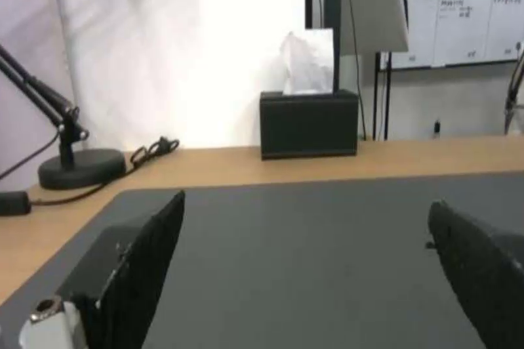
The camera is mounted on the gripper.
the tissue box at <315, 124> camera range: 66.4 cm
